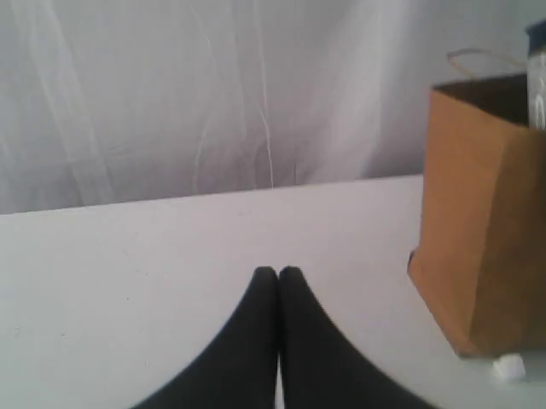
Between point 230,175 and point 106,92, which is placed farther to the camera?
point 230,175

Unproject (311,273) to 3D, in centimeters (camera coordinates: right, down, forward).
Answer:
(5.4, 11.8, 55.9)

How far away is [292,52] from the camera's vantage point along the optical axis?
28.24 inches

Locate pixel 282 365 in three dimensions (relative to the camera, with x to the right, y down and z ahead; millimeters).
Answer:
(2, 40, 93)

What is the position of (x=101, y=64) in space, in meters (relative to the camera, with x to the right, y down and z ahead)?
(-0.283, -0.203, 0.707)

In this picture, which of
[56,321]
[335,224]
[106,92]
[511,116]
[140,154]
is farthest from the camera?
[140,154]

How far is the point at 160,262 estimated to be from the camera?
23.35 inches

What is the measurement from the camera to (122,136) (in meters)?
0.78

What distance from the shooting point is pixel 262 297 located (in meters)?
0.10

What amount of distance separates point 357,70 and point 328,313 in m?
0.44

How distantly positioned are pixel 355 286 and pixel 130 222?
0.38 m

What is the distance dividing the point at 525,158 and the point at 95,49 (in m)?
0.64

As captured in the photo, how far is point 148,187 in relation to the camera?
0.83 metres

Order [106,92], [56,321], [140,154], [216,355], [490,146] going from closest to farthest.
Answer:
[216,355]
[490,146]
[56,321]
[106,92]
[140,154]

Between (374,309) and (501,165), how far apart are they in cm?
24.4

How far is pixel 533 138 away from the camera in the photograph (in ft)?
0.99

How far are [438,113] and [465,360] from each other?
24.9cm

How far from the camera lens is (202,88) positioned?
738 mm

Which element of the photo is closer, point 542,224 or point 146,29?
point 542,224

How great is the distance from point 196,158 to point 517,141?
59.3 cm

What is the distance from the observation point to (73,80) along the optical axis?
71.8cm

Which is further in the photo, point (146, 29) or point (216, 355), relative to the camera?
point (146, 29)

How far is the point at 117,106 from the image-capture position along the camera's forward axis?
74.7 centimetres
